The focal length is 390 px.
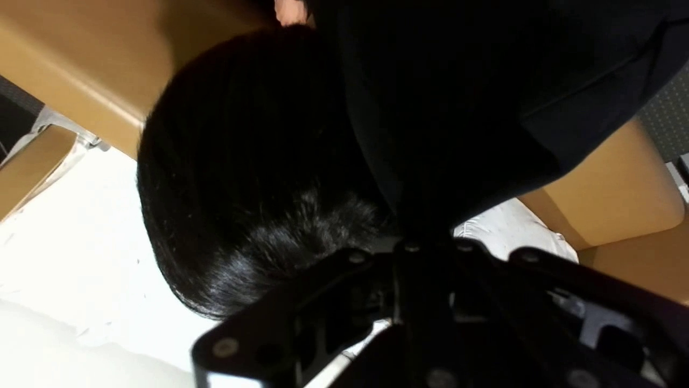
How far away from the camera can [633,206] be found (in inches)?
49.00

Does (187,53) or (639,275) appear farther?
(639,275)

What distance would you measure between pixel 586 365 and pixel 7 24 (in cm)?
83.3

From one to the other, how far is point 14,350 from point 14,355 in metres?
0.027

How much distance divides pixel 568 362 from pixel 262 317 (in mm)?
66

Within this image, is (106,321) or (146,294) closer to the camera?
(146,294)

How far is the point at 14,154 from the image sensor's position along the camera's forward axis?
840 mm

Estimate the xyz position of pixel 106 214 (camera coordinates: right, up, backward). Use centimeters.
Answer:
(-72.9, -6.0, -119.5)

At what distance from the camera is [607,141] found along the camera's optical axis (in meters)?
1.067

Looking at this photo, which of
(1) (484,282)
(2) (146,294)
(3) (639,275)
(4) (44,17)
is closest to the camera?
(1) (484,282)

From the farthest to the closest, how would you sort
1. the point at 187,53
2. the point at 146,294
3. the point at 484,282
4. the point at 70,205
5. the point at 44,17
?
the point at 146,294
the point at 70,205
the point at 187,53
the point at 44,17
the point at 484,282

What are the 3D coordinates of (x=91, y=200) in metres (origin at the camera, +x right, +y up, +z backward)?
(-0.740, -0.015, -1.141)

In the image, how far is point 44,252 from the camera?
1.379m

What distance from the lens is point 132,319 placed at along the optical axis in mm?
1758

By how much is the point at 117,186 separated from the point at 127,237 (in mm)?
259

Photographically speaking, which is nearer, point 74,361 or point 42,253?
point 42,253

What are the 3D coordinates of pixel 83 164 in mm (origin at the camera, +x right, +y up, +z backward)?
(-644, 74, -965)

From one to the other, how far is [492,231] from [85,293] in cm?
159.4

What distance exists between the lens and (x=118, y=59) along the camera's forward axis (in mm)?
687

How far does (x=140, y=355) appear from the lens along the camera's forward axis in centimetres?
206.1

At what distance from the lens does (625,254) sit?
136.2 centimetres

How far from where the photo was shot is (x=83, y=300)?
1.676 m

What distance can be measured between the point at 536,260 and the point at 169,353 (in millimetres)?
2250
